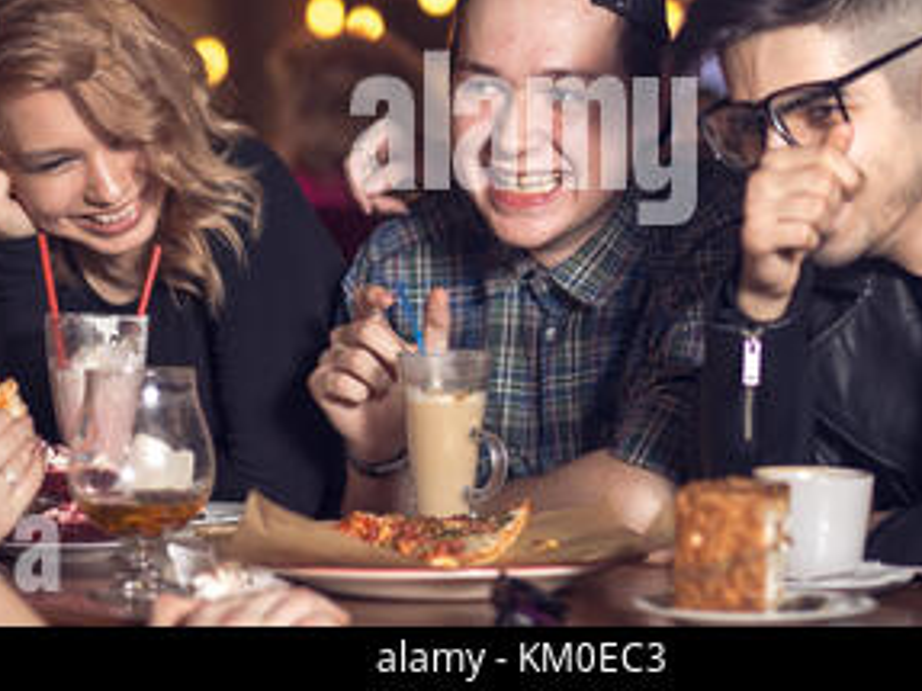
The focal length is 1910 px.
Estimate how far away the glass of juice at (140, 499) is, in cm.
182.0
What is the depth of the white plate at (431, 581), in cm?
172.0
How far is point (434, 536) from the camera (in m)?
1.866
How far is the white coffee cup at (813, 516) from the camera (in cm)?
172.1
